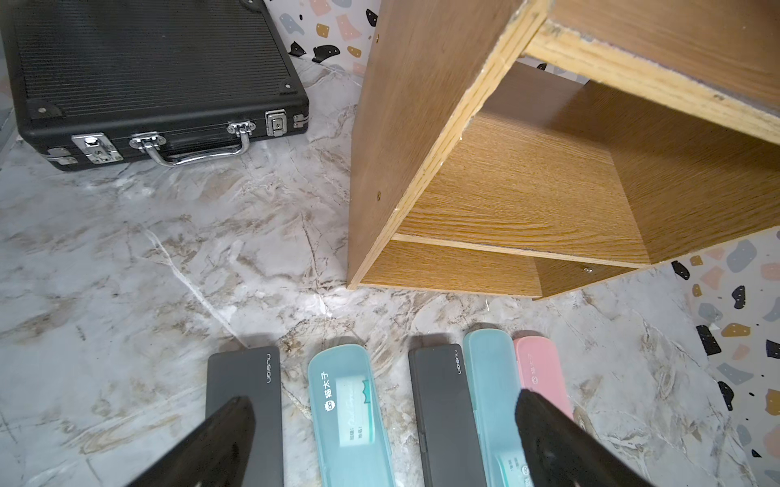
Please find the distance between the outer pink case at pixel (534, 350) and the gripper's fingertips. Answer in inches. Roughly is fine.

Around 15 inches, I'd say.

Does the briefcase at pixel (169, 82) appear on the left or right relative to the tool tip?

Left, no doubt.

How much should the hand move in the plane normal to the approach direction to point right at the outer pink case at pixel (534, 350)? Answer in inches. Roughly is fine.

It's 9 inches to the right and 8 inches down in the gripper's frame.

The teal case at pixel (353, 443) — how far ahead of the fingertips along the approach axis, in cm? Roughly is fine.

11 centimeters.

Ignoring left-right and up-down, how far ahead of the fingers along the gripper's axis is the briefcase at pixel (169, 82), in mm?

Roughly 317 millimeters.

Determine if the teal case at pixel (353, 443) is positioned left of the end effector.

yes

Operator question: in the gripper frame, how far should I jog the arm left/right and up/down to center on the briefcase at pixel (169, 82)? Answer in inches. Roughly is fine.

In the end effector's frame, pointing the fingers straight at the briefcase at pixel (169, 82) calls for a shift of 10 inches to the left and 4 inches up.

